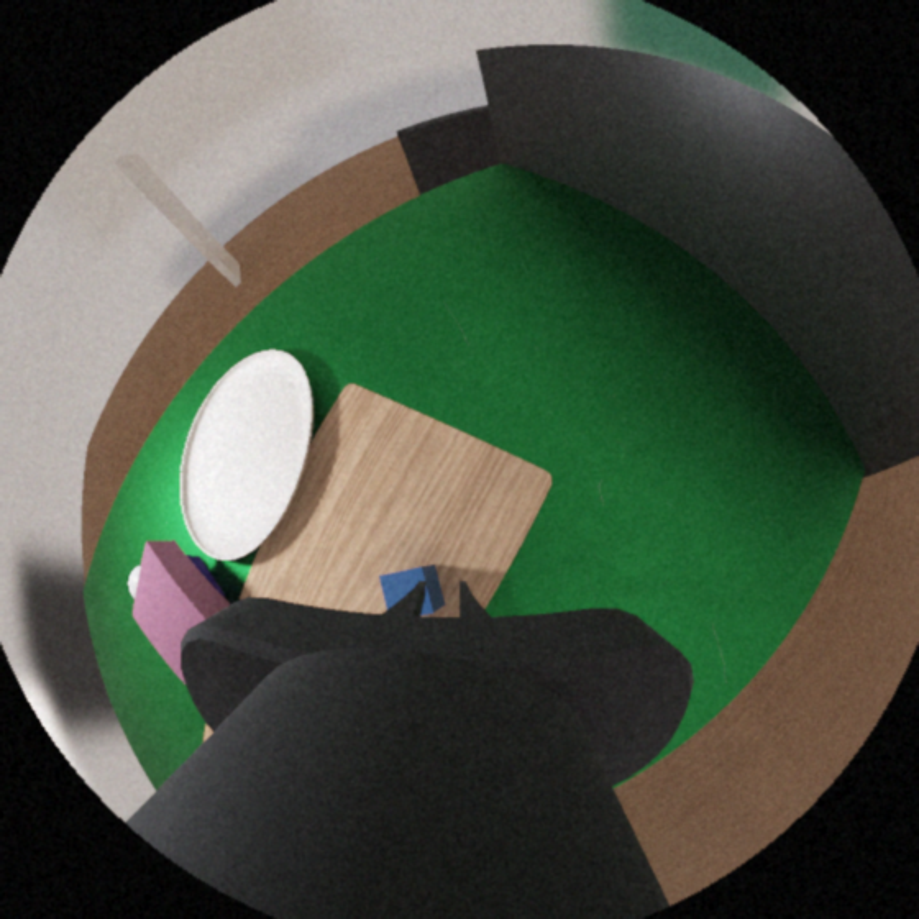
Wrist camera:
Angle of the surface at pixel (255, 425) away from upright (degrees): 90
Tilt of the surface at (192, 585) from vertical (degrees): 0
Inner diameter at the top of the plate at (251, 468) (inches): 9.6
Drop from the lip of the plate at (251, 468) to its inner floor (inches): 0.6
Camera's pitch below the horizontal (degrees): 70
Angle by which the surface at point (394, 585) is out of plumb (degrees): 90
